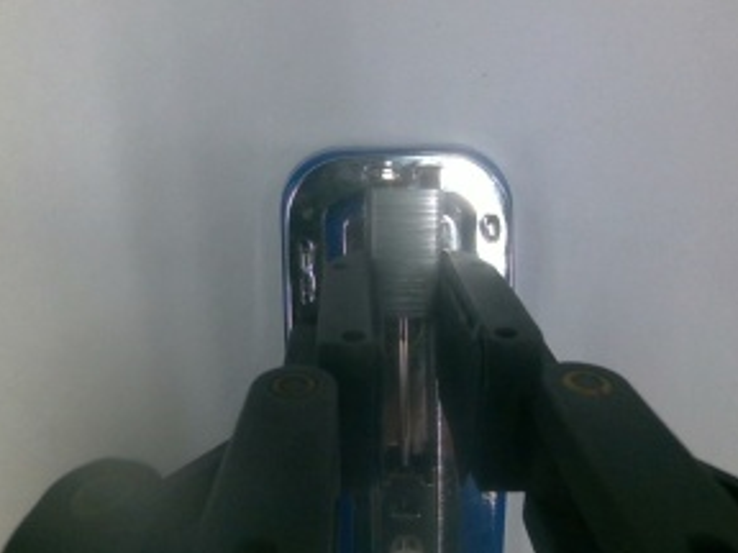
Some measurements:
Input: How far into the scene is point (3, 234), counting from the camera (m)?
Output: ~0.146 m.
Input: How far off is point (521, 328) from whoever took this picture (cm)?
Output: ~7.8 cm.
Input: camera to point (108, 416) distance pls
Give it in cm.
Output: ~15.0 cm.
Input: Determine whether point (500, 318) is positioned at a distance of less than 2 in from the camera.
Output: No.
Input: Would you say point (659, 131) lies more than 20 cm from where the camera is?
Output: No.
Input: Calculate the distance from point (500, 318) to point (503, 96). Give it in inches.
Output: ~3.2 in.
